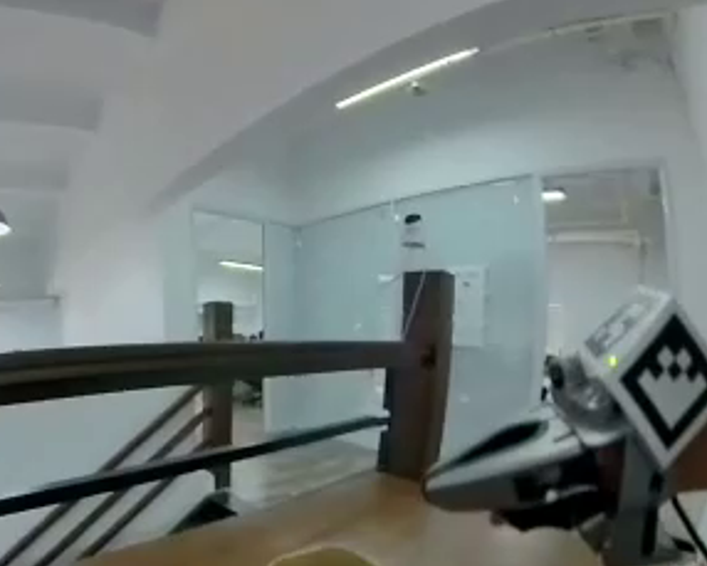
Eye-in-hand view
Q1. Could you work out the distance between the spot at pixel column 391, row 258 and the spot at pixel column 463, row 463?
1: 1138 cm 2: 549 cm 3: 382 cm 4: 791 cm
A1. 3

Q2. Could you work out the distance between the spot at pixel column 278, row 253 and the spot at pixel column 312, row 248?
1: 161 cm 2: 102 cm 3: 41 cm 4: 64 cm
A2. 3

Q3. Could you work out the distance between the spot at pixel column 248, row 198 and the spot at pixel column 468, row 129?
1: 227 cm 2: 125 cm
A3. 1

Q4. Can you see whether the spot at pixel column 278, row 253 or the spot at pixel column 468, row 129 is farther from the camera?
1: the spot at pixel column 278, row 253 2: the spot at pixel column 468, row 129
A4. 1

Q5. Distance of the spot at pixel column 312, row 248 from the lens?
1: 954 cm 2: 465 cm 3: 1366 cm 4: 666 cm
A5. 2

Q6. Which is at less depth: the spot at pixel column 248, row 198 or the spot at pixel column 463, row 463?
1: the spot at pixel column 248, row 198 2: the spot at pixel column 463, row 463
A6. 2

